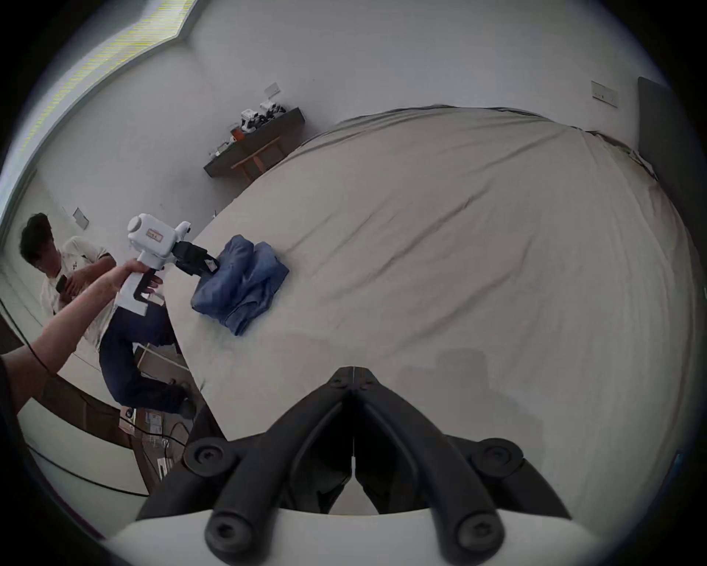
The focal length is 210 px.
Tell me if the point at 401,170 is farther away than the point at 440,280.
yes
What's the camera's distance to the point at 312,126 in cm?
135.6cm
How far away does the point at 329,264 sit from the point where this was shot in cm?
34.1cm
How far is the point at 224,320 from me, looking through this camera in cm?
32.5cm
